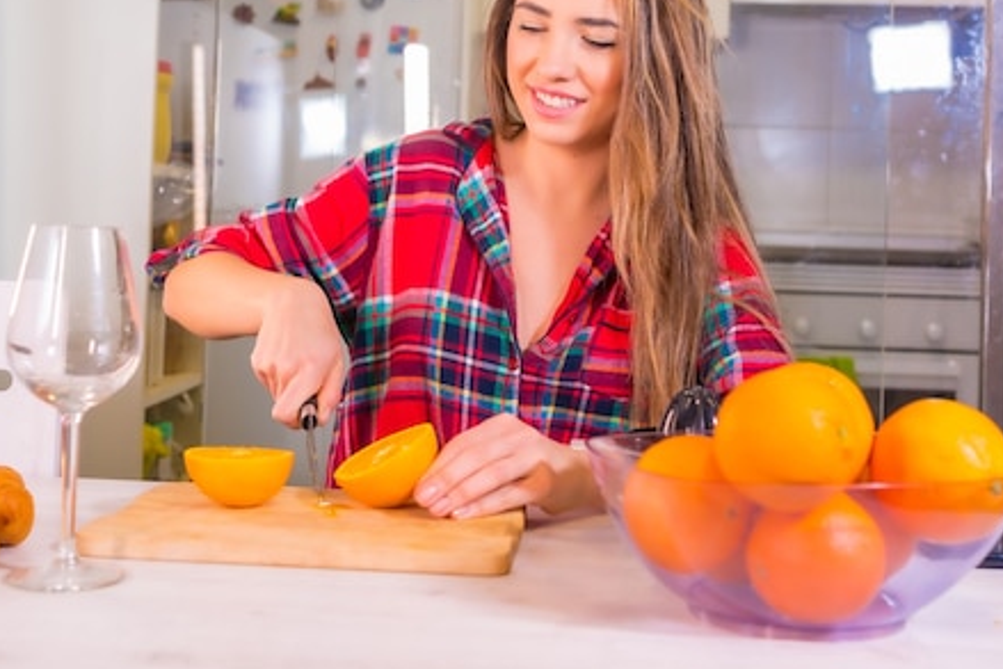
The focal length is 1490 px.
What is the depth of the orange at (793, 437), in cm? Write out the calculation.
Edge pixels: (713, 431), (874, 431)
Actual span ≈ 7.9 cm
Span in pixels = 874 − 713 = 161 px
Distance from the camera = focal length × actual span / span in pixels = 1490 × 7.9 / 161 = 73.1 cm
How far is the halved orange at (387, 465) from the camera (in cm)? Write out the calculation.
Edge pixels: (337, 485), (437, 438)
Actual span ≈ 7.6 cm
Span in pixels = √((437 − 337)² + (485 − 438)²) = 110 px
Distance from the camera = focal length × actual span / span in pixels = 1490 × 7.6 / 110 = 102.9 cm
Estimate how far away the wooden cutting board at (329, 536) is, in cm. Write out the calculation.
Edge pixels: (94, 518), (522, 538)
Actual span ≈ 26.4 cm
Span in pixels = √((522 − 94)² + (538 − 518)²) = 428 px
Distance from the camera = focal length × actual span / span in pixels = 1490 × 26.4 / 428 = 91.9 cm
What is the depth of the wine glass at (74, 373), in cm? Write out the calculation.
Edge pixels: (74, 225), (74, 590)
Actual span ≈ 20.8 cm
Span in pixels = 590 − 225 = 365 px
Distance from the camera = focal length × actual span / span in pixels = 1490 × 20.8 / 365 = 84.9 cm
